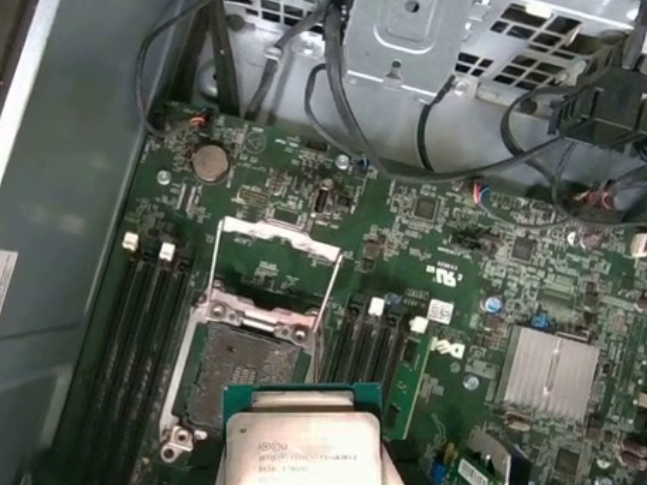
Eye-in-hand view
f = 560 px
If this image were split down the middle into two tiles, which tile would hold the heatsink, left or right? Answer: Right.
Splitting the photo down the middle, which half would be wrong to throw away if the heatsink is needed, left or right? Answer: Right.
